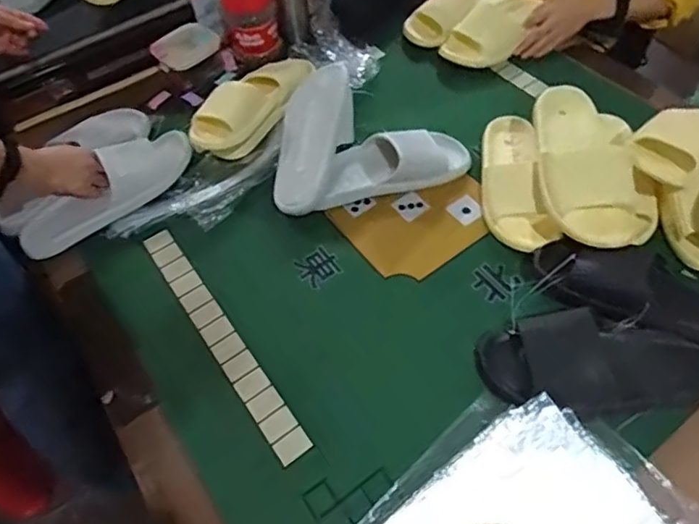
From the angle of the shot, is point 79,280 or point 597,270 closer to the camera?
point 597,270

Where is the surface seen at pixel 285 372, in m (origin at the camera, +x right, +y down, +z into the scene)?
(-0.079, 0.135, 0.720)

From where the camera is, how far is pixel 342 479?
25.58 inches

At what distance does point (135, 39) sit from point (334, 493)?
0.807 m

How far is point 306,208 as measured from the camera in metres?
0.823

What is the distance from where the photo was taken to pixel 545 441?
2.018ft

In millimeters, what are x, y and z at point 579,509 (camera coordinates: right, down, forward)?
(228, 244, 595)

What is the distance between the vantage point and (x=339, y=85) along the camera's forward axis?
87.4cm

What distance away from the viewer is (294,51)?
0.995m

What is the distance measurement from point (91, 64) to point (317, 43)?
392mm

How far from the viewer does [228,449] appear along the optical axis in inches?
26.69

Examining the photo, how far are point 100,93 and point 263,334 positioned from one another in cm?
57.4

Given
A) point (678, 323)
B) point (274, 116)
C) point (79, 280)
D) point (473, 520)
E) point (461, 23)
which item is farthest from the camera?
point (461, 23)

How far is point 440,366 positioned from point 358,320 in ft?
0.391

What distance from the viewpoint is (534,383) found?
26.70 inches

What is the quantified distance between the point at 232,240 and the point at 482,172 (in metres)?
0.373

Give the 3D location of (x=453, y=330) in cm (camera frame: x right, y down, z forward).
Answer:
(13.0, 8.4, 72.9)

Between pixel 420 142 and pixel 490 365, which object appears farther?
pixel 420 142

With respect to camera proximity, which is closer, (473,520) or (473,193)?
(473,520)

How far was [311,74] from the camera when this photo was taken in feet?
2.985

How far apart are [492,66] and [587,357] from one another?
1.794 feet

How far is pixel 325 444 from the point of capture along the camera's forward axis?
2.200 feet

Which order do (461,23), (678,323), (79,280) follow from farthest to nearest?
(461,23), (79,280), (678,323)
